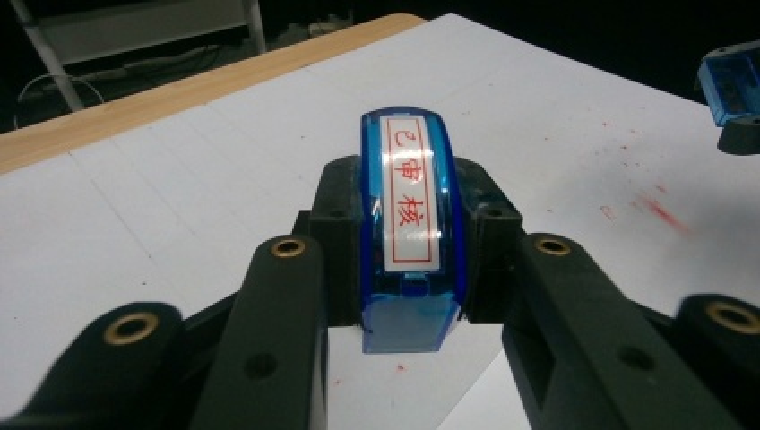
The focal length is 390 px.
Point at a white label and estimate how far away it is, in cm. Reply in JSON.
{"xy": [409, 208], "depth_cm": 8.7}
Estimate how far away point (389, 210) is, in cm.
8.7
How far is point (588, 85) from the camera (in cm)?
45.1
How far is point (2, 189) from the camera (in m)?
0.285
